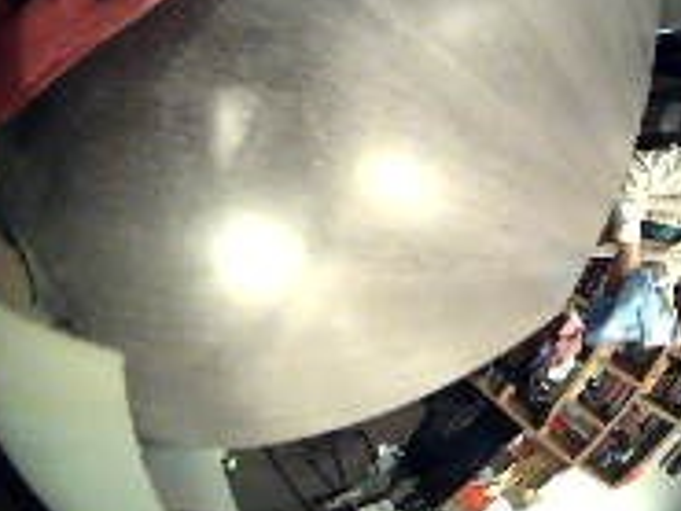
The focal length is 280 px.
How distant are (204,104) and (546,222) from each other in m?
0.298

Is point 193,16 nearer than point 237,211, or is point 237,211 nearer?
point 193,16

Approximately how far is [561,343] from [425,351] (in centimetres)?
131.7

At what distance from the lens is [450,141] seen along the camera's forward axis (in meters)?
0.140

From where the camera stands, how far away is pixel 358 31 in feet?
0.309

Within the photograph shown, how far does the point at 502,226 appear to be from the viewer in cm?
19.9

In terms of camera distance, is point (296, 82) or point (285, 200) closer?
point (296, 82)

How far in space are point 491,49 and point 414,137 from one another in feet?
0.254

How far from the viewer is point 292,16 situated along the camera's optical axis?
0.085 metres

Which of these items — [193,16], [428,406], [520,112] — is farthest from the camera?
[428,406]

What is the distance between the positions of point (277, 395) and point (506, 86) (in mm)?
264

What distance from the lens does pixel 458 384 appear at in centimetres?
188.7

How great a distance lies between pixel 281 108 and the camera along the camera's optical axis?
0.106 m

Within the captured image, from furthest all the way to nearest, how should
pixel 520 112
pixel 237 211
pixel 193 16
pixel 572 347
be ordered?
pixel 572 347 > pixel 520 112 > pixel 237 211 > pixel 193 16

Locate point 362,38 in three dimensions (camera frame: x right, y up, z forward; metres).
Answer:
(0.005, 0.093, 0.097)

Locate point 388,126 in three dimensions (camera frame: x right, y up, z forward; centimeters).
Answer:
(2.2, 6.3, 12.4)

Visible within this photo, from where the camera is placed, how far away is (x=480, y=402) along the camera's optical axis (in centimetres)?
171.9

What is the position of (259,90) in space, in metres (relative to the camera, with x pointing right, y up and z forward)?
(-0.036, 0.063, 0.099)

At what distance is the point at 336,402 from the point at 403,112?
0.736 feet

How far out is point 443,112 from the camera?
0.421 ft

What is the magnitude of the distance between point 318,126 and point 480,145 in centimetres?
10.6

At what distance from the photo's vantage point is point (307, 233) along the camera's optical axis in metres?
0.141

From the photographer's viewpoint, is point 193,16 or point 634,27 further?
point 634,27
